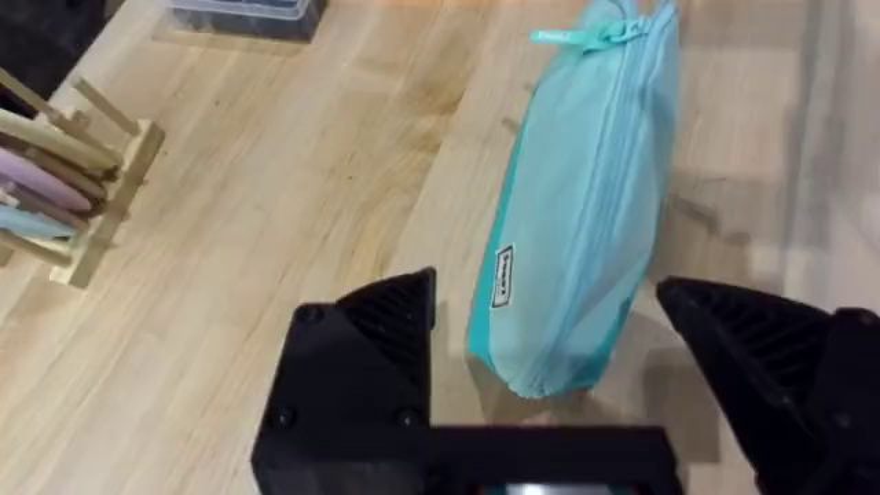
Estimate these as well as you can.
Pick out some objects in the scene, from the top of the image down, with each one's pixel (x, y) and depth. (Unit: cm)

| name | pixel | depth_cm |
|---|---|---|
| wooden dish rack | [59, 143] | 28.9 |
| turquoise pencil case | [571, 239] | 23.3 |

